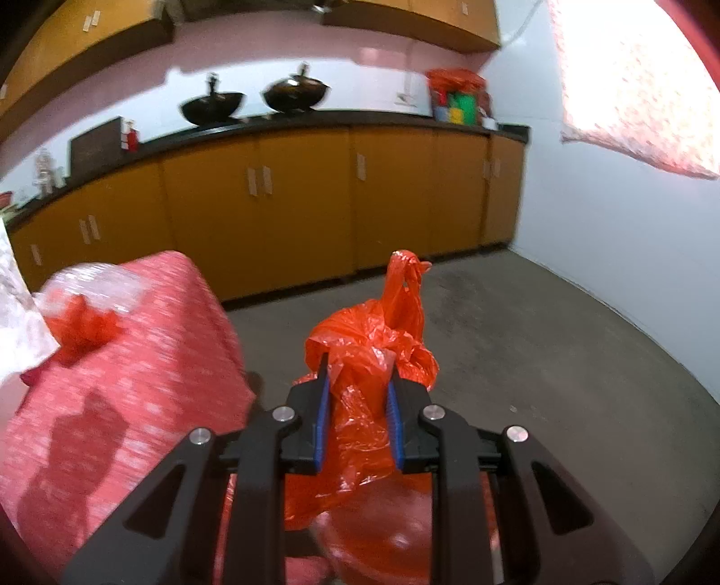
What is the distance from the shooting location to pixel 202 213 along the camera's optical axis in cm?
89.6

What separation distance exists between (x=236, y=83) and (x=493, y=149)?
4.822 feet

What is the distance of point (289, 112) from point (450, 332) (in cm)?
120.5

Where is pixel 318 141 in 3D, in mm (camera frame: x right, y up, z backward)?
(-153, 588, -945)

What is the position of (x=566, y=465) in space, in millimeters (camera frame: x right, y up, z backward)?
(560, -463, -474)

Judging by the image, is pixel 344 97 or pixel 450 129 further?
pixel 344 97

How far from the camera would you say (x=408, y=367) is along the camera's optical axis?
0.117 meters

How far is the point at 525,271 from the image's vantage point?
1433 millimetres

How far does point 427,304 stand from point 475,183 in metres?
0.738

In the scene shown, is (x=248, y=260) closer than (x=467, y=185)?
Yes

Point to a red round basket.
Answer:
[383, 536]

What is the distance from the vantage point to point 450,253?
1615 millimetres

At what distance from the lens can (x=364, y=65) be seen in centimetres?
127.7

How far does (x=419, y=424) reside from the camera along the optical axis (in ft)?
0.241

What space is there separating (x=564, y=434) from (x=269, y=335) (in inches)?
42.68

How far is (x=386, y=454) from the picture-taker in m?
0.102

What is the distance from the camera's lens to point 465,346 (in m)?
0.937

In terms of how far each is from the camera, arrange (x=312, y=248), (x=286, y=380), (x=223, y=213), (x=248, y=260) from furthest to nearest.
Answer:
1. (x=312, y=248)
2. (x=248, y=260)
3. (x=223, y=213)
4. (x=286, y=380)
